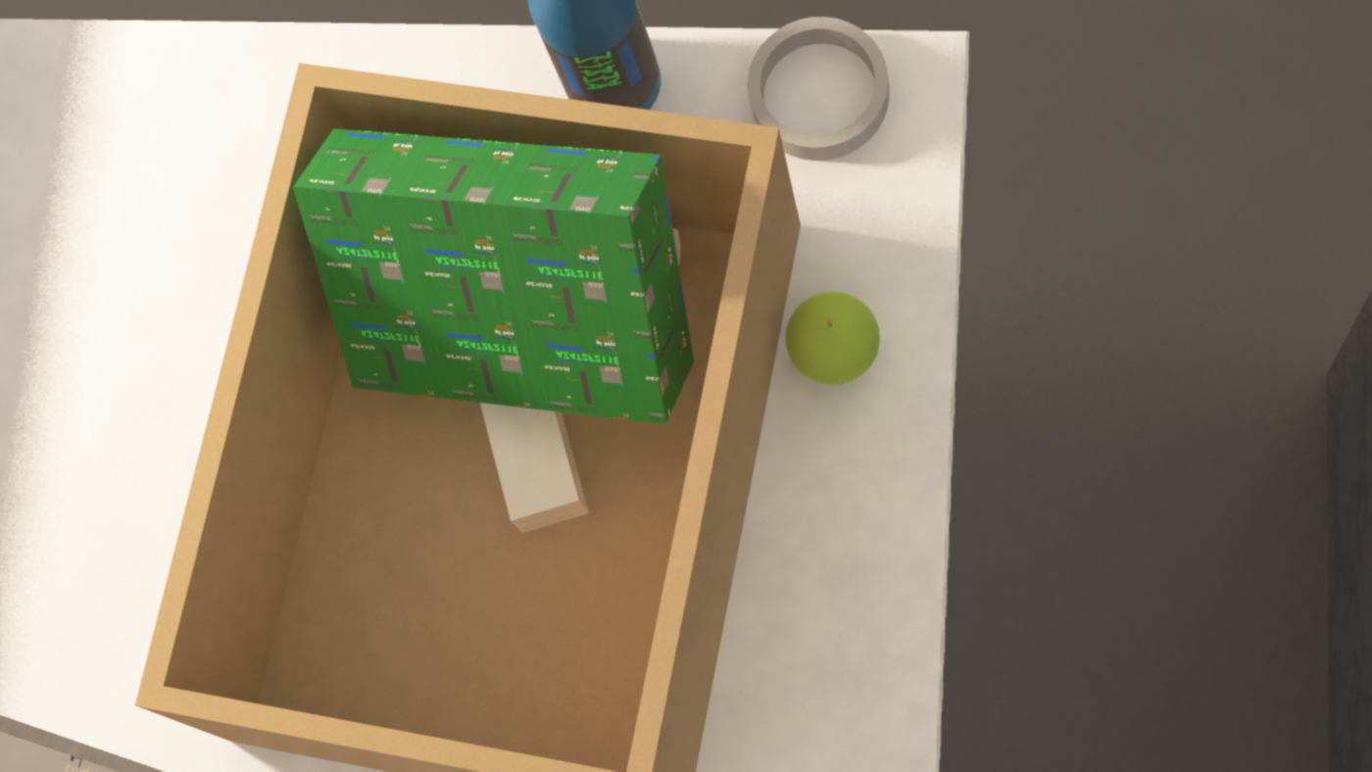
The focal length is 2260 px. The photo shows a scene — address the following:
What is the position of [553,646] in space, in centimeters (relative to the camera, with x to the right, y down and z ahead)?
(-8.4, 16.5, 143.4)

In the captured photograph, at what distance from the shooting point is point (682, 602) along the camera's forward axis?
1.261 m

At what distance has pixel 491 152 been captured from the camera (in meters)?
1.333

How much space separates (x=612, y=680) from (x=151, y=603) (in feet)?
1.025

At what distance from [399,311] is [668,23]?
1.145m

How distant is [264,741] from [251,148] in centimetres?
42.6

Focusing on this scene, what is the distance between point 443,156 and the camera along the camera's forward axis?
1.336 metres

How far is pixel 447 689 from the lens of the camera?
1435mm

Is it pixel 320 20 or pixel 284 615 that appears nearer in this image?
pixel 284 615

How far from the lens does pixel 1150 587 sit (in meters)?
2.225

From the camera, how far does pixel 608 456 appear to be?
1.463m

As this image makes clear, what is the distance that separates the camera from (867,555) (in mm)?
1427

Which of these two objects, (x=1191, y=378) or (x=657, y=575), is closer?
(x=657, y=575)

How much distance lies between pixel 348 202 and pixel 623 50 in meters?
0.217

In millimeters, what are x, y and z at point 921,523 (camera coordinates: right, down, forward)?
(149, 87, 1428)

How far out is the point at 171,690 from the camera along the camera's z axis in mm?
1284

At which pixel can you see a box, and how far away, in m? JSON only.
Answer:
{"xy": [500, 272], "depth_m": 1.328}
